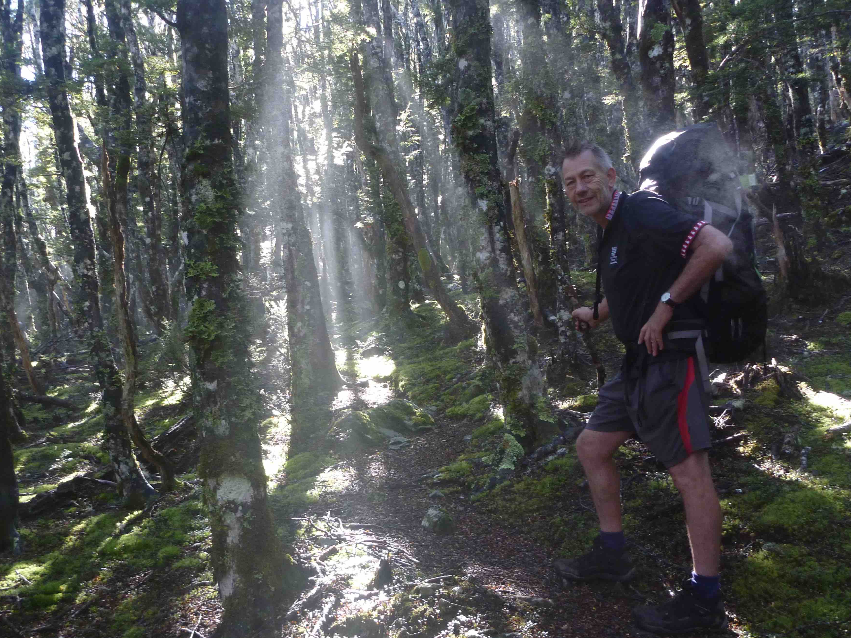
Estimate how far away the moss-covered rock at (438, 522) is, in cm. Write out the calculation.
Edge pixels: (424, 514), (453, 530)
True size ≈ 30.8 cm
Apparent size = √((453 - 424)² + (530 - 514)²) = 33 px
Focal length ≈ 540 px
Distance from the camera = focal length × true size / apparent size = 540 × 30.8 / 33 = 504.0 cm
